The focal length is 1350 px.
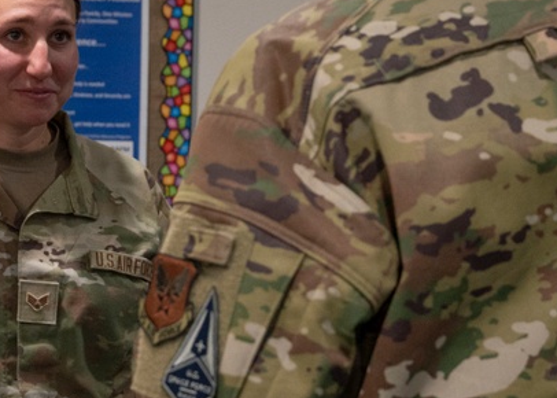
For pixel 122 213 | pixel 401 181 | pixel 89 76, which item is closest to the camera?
pixel 401 181

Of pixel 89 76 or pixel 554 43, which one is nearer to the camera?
pixel 554 43

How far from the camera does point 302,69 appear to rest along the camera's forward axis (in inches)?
45.0

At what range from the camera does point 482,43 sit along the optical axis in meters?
1.13

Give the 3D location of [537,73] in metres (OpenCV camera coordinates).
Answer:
(0.22, -0.11, 1.13)

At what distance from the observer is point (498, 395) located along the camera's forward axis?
113cm

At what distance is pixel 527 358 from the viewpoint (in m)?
1.14

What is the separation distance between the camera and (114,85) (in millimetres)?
3009

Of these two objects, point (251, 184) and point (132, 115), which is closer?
point (251, 184)

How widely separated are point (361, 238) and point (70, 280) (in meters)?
1.00

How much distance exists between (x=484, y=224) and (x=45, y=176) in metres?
1.13

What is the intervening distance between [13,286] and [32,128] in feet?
0.84

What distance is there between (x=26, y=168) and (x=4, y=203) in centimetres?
8

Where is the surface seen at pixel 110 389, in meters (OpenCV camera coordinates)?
(-0.25, 0.28, 2.04)

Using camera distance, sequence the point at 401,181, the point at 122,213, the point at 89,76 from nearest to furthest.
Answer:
the point at 401,181 → the point at 122,213 → the point at 89,76

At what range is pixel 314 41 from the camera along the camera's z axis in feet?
3.77

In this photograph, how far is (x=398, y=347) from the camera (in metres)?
1.11

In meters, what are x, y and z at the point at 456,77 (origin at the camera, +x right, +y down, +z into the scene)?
(0.15, -0.10, 1.12)

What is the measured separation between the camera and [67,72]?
6.81 ft

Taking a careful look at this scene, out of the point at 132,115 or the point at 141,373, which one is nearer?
the point at 141,373

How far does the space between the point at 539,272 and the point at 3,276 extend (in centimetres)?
105

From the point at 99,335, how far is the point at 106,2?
3.83 feet

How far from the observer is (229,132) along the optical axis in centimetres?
114
